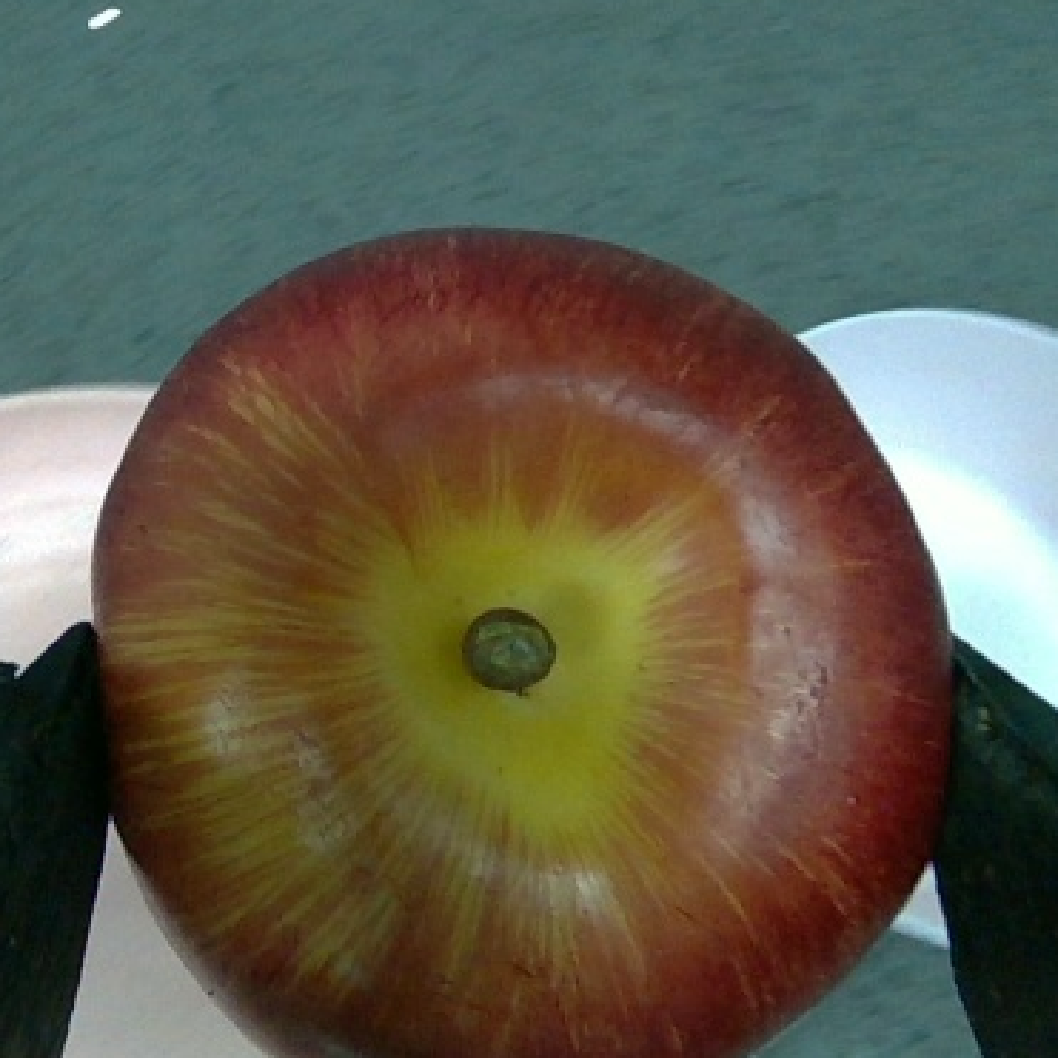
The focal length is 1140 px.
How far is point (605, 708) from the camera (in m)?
0.088
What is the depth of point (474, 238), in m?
0.101
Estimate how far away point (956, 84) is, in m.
0.311
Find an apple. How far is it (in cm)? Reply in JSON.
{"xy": [523, 631], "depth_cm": 9.0}
